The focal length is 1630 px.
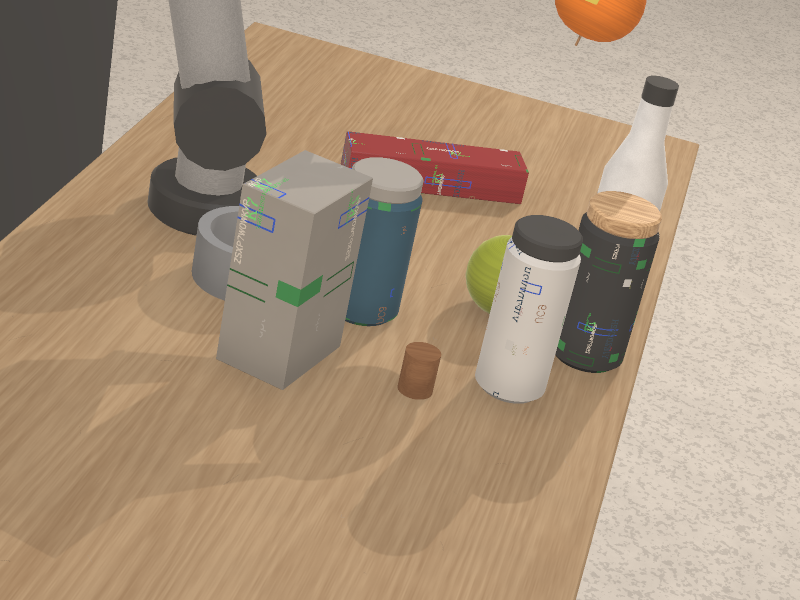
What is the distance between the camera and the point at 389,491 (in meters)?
1.24

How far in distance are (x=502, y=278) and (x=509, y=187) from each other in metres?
0.39

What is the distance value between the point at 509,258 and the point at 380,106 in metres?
0.60

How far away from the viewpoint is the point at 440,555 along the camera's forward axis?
117.9 cm

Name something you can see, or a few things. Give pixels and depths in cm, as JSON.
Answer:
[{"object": "jar", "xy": [609, 280], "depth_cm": 139.2}]

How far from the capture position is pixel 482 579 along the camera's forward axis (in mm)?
1164

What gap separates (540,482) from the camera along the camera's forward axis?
128.3cm

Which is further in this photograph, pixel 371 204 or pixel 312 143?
pixel 312 143

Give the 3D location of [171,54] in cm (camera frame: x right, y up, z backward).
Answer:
(-49.8, 53.5, -354.5)

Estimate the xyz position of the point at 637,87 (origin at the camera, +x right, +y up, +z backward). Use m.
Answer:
(0.570, 0.510, -3.904)

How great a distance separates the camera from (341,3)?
403.1 cm

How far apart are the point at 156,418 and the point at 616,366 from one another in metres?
0.42

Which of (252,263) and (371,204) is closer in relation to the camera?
(252,263)

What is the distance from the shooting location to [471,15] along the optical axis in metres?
4.13

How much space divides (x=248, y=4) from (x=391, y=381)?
267.2 centimetres

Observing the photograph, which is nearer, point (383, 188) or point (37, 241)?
point (383, 188)

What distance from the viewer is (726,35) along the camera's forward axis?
4376 millimetres

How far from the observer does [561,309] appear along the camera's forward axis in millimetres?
1335
